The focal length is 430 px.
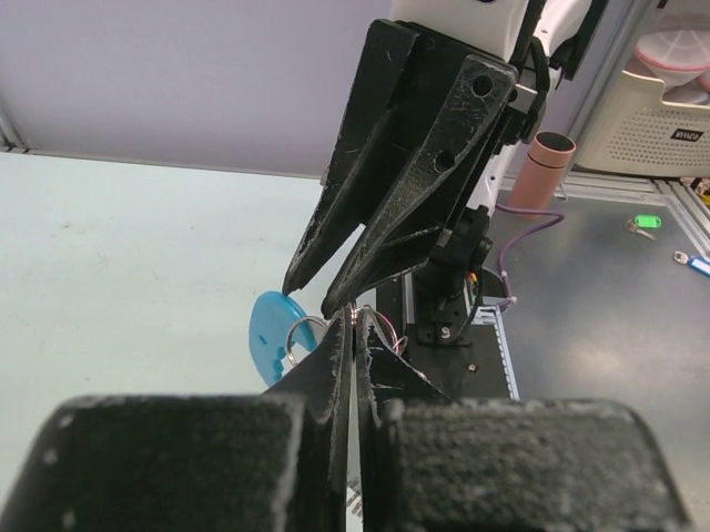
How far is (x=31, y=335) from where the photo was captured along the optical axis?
0.514 m

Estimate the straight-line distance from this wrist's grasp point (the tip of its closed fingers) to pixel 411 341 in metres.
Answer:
0.410

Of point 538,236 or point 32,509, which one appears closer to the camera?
point 32,509

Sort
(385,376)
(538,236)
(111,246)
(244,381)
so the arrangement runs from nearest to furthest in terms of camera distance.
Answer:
(385,376)
(244,381)
(111,246)
(538,236)

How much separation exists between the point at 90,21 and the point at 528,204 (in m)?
0.763

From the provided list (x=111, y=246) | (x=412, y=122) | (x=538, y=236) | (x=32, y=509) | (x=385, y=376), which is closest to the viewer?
(x=32, y=509)

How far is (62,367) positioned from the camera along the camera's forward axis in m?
0.489

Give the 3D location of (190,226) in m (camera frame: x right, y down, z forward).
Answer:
(-0.261, -0.066, 0.670)

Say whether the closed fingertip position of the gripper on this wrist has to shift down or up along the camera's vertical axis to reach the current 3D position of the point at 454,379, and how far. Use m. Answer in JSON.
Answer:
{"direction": "down", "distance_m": 0.113}

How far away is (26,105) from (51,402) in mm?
607

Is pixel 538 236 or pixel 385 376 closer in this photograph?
pixel 385 376

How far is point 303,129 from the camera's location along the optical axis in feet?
2.611

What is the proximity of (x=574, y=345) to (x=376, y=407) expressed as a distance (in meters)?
0.576

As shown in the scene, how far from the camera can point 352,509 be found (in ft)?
0.369

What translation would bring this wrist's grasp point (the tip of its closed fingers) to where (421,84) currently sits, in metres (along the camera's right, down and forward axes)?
(0.030, -0.100, 0.043)

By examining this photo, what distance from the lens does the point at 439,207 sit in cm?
20.5

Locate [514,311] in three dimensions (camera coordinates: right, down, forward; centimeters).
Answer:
(21.5, 5.9, 59.9)

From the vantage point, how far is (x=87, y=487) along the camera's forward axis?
0.031 metres

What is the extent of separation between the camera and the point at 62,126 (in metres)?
0.803

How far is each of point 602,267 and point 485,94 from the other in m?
0.610

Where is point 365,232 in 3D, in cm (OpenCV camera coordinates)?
(0.3, -1.6, 19.3)

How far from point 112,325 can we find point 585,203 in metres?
0.796

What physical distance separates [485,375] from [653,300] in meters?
0.320

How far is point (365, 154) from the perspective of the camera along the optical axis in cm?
19.4

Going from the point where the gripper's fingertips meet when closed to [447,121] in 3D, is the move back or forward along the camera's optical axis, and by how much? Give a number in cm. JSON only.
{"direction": "forward", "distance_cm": 3.1}

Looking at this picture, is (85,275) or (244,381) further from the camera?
(85,275)

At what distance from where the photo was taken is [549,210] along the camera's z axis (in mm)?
776
